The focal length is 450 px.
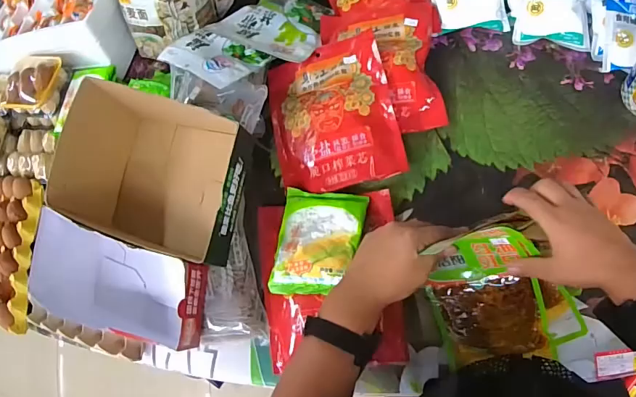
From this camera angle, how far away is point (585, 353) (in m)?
0.50

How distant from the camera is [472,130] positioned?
2.139 feet

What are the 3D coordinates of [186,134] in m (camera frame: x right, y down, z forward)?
(-0.205, -0.087, 0.654)

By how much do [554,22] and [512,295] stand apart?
0.51 m

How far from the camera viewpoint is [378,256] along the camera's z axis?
1.536 feet

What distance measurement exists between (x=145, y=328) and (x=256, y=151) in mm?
337

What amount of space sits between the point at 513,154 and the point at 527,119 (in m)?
0.07

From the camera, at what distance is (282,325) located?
57.7 centimetres

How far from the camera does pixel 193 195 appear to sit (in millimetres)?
635

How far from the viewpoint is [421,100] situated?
0.67m

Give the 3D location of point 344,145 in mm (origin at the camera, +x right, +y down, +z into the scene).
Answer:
(38, -74, 634)

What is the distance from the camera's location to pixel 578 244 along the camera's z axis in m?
0.38

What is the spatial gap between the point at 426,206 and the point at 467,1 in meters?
0.37

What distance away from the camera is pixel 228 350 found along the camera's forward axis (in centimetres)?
60.1

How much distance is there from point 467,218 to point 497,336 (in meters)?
0.18

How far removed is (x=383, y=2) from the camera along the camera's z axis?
28.36 inches

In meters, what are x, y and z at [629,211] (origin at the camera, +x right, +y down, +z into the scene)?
(0.459, 0.031, 0.551)
